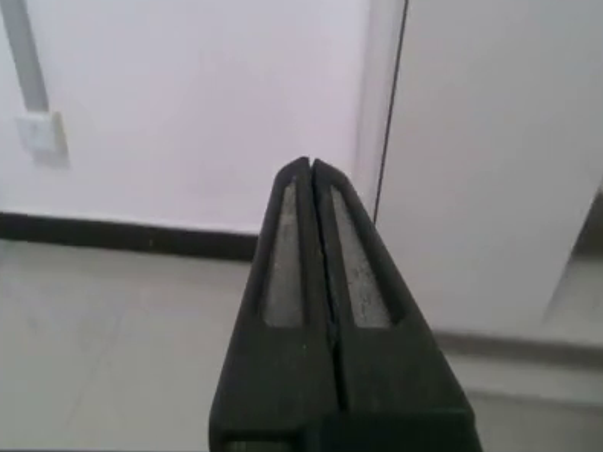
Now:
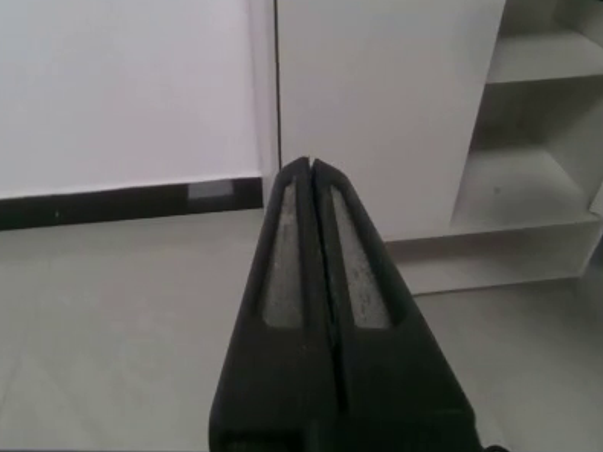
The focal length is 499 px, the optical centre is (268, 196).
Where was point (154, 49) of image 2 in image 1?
[270, 108]
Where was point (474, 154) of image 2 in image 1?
[578, 258]
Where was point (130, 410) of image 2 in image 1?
[186, 448]
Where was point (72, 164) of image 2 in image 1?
[175, 200]
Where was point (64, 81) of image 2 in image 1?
[184, 125]
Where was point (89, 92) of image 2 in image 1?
[203, 138]
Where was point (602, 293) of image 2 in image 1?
out of view
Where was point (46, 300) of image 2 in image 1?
[128, 322]
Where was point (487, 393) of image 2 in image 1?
out of view
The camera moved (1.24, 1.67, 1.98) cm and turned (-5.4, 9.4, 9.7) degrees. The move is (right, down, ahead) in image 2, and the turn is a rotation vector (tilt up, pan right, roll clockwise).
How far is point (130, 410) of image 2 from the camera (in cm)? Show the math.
Same point in image 1: (186, 448)
Lens distortion: small
Without the rotation = (186, 448) rotated by (5.4, -9.4, -9.7) degrees = (145, 416)
Parallax in x = 145 - 130 = 15 px
Pixels from centre = 145 - 268 = -123 px
Depth = (focal length * move right - pixels from centre * move ahead) / parallax = (499 * 1.24 - (-123) * 1.98) / 15 = (618.76 - (-243.54)) / 15 = 862.3 / 15 = 57.5 cm
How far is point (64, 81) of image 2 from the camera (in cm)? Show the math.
Same point in image 1: (184, 125)
Lens distortion: small
Without the rotation = (184, 125) rotated by (5.4, -9.4, -9.7) degrees = (79, 95)
Parallax in x = 79 - 64 = 15 px
Pixels from centre = 79 - 268 = -189 px
Depth = (focal length * move right - pixels from centre * move ahead) / parallax = (499 * 1.24 - (-189) * 1.98) / 15 = (618.76 - (-374.22)) / 15 = 992.98 / 15 = 66.2 cm
